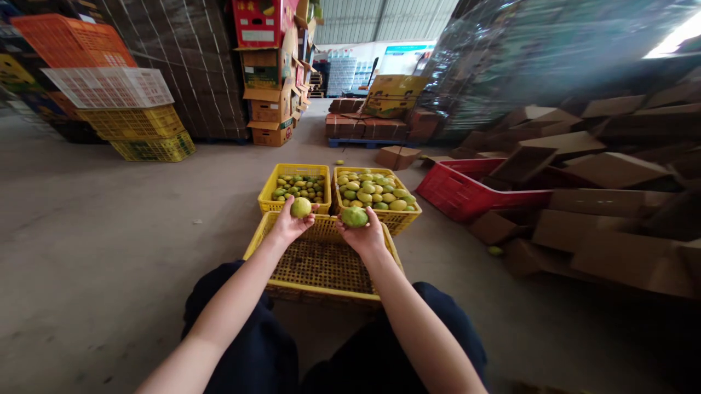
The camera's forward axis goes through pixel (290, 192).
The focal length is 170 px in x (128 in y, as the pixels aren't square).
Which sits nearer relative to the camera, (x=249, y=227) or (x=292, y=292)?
(x=292, y=292)

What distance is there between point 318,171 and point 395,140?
142.9cm

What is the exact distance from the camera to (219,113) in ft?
6.002

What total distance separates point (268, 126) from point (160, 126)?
98.5 cm

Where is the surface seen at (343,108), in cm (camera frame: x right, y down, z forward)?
(69.9, -147.5, 229.1)

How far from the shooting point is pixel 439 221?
3.590 feet

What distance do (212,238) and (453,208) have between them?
4.820 ft

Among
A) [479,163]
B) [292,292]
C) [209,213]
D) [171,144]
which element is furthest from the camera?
[171,144]

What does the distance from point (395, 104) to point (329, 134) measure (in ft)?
2.778

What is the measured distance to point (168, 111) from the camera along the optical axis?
158.6 cm

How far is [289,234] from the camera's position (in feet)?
1.153

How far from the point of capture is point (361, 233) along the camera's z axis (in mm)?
367

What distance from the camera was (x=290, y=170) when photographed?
1185mm

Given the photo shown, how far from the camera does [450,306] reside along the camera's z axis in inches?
11.52

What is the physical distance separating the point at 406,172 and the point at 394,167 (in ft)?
0.424

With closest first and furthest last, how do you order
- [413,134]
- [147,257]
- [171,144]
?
1. [147,257]
2. [171,144]
3. [413,134]

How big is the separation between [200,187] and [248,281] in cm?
126.4

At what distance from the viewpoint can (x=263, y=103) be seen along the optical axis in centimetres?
173.8

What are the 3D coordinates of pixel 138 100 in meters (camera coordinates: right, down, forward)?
(-1.141, -0.921, 1.304)

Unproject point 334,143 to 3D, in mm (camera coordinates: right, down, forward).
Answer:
(488, -734, 1918)

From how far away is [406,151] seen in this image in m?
1.551

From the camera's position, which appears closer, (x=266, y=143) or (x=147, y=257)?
(x=147, y=257)

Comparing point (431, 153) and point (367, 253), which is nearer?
point (367, 253)
